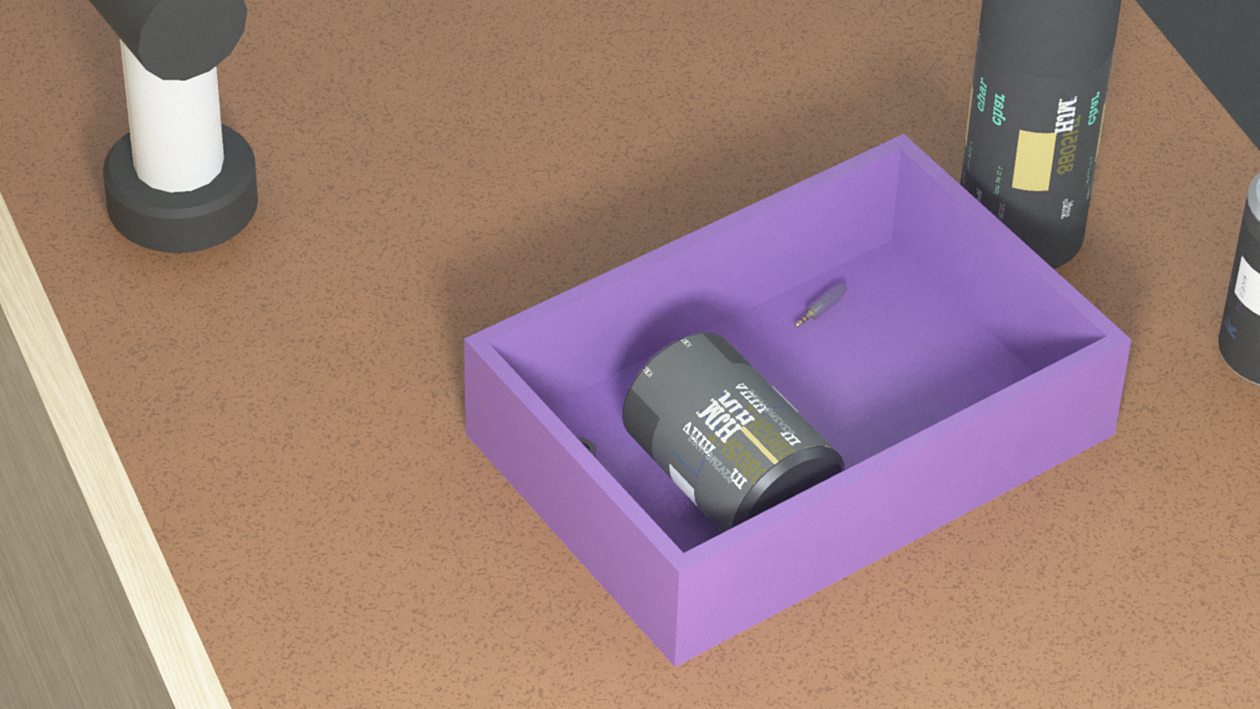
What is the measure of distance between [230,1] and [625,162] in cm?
28.6

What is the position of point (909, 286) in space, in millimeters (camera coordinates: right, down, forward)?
(162, -39, 2006)

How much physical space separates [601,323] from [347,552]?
0.19 metres

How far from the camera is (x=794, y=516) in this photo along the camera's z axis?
178.5 cm

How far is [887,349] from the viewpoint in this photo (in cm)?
197.0

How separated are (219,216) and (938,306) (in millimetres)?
418

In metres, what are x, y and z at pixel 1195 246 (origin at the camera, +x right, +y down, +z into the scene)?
(0.332, -0.064, 2.039)

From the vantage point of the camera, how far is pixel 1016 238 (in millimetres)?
1931

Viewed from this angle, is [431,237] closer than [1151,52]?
Yes

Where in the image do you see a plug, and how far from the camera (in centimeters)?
(823, 303), 198.2 centimeters

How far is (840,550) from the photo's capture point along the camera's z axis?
1833 millimetres

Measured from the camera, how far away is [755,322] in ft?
6.50

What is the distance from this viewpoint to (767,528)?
1.78 metres

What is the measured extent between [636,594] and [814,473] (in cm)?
11.4

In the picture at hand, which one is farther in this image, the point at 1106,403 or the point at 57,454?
the point at 1106,403

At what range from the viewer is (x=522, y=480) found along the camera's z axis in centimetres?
187.8

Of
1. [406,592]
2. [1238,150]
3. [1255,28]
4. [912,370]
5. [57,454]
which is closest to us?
[57,454]

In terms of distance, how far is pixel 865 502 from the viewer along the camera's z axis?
181.8 cm
